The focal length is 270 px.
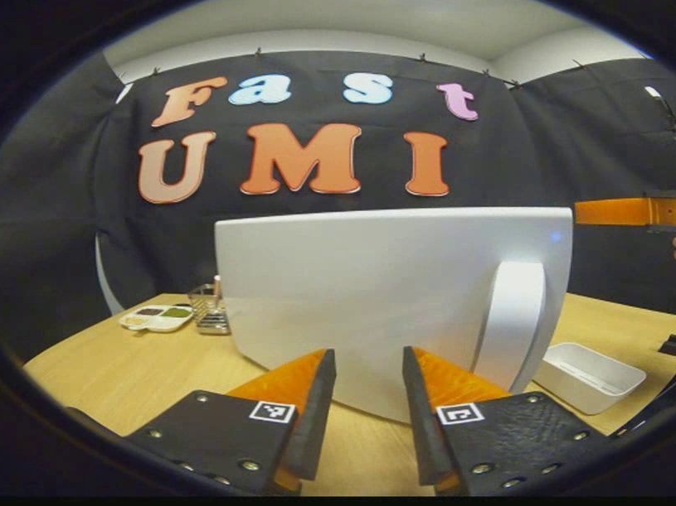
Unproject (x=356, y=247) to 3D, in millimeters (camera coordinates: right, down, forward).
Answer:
(12, -4, 170)

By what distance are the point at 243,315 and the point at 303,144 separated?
0.717 metres

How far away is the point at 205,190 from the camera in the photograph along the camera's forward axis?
2.684ft

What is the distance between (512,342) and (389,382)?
112mm

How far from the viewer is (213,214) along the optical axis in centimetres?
82.2

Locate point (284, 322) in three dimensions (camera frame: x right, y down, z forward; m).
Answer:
(-0.053, 0.076, 0.245)

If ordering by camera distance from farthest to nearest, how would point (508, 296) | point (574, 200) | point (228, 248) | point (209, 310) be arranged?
point (574, 200) → point (209, 310) → point (228, 248) → point (508, 296)

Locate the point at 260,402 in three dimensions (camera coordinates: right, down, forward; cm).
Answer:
(-3.0, 6.1, 7.9)

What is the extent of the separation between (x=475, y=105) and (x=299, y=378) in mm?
1072

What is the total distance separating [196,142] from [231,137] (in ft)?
0.464

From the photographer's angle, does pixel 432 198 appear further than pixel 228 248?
Yes

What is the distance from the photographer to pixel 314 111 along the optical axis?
0.821 m

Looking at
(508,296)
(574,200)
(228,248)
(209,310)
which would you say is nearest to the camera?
(508,296)

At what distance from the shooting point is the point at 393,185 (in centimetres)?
78.6

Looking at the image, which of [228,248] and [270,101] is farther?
[270,101]

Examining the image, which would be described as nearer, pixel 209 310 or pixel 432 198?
pixel 209 310

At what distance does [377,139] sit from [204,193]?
625mm

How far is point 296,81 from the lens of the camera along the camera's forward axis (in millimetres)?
839

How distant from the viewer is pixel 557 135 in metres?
0.678

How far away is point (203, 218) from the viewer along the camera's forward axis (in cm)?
82.3

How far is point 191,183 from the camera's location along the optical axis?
79.8 centimetres

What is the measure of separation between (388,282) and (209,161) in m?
0.902

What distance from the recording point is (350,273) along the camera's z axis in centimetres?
17.7
